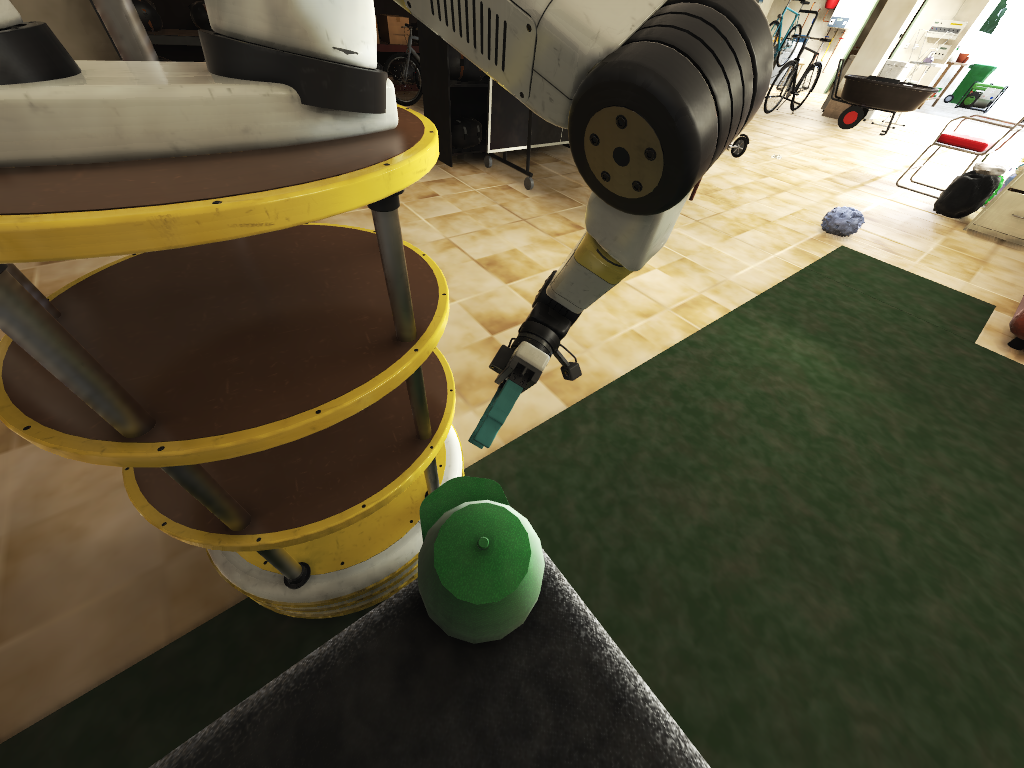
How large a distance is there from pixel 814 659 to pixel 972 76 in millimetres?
18049

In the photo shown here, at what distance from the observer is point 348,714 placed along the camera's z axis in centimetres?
39.3

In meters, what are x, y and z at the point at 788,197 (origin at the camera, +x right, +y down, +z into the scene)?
(2.522, -1.701, 3.313)

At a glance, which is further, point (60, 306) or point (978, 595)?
point (978, 595)

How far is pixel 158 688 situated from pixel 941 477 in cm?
229.5

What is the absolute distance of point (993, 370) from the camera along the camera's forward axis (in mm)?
1728

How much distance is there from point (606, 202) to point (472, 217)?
237.5 cm

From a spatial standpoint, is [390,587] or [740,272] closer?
[390,587]

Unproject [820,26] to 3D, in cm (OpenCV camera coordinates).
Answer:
(784.4, -909.0, 923.3)

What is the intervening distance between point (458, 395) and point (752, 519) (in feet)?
3.373

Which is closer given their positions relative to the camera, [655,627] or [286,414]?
[286,414]

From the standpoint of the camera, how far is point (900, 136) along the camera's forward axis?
239.24 inches

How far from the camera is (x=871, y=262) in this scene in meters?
2.458

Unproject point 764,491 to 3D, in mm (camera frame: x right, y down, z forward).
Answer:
(812, 346, 1168)

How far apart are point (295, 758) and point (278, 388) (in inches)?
15.12

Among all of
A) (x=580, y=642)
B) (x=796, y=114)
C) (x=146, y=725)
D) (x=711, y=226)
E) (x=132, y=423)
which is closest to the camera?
(x=132, y=423)

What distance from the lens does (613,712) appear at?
1.354ft

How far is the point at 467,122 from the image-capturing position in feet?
9.888

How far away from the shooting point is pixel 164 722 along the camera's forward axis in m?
0.703

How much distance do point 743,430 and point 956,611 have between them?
2.165ft

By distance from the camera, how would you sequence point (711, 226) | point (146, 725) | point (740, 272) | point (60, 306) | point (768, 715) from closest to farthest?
point (60, 306)
point (146, 725)
point (768, 715)
point (740, 272)
point (711, 226)

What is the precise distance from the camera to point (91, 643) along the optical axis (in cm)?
78.3

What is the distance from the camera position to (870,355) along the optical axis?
1726 millimetres
